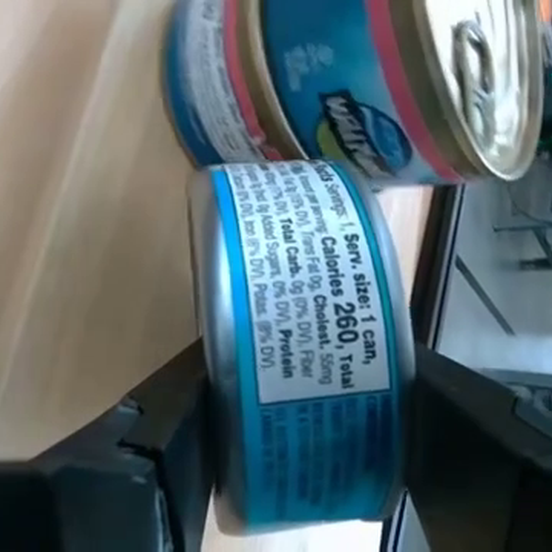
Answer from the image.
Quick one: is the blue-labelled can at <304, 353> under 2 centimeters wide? No.
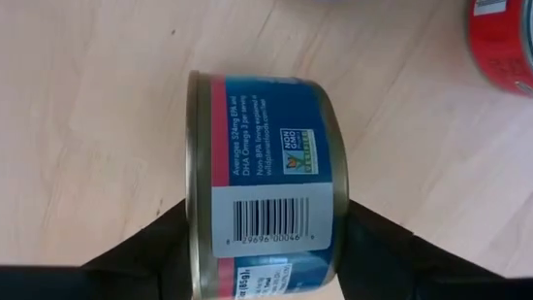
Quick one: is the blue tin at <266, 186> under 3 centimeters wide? No.
